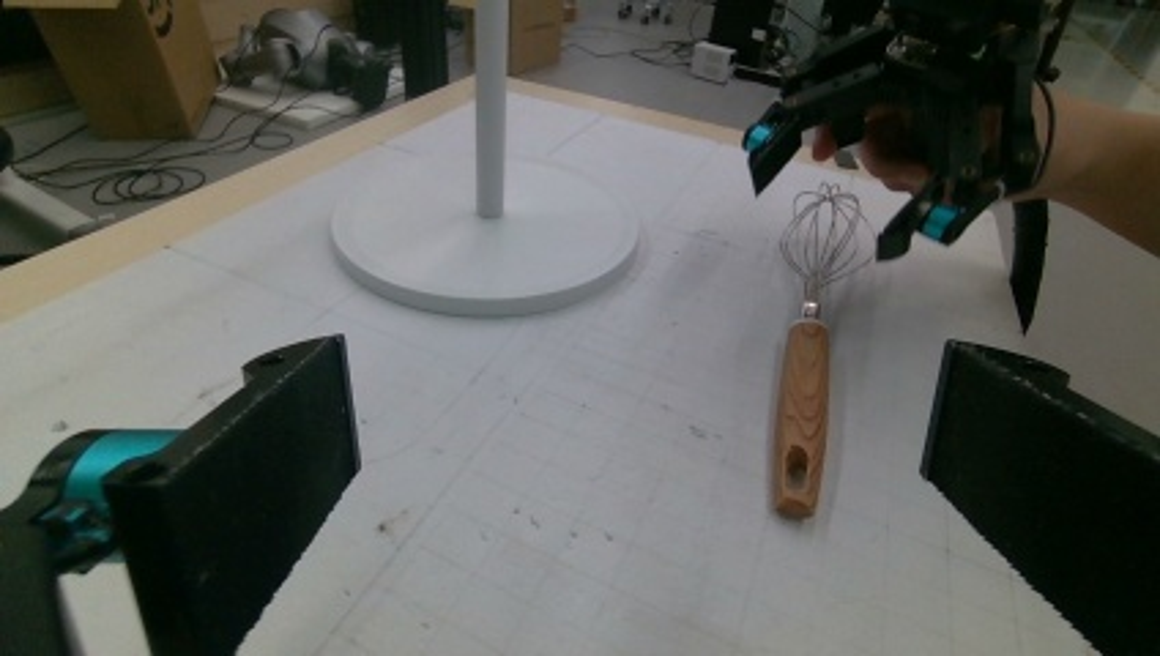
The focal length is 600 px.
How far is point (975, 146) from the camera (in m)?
0.271
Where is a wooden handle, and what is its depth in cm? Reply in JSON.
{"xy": [800, 422], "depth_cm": 27.3}
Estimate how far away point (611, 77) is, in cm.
299.3
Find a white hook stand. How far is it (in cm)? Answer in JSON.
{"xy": [512, 255], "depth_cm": 37.5}
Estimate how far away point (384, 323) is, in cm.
33.0
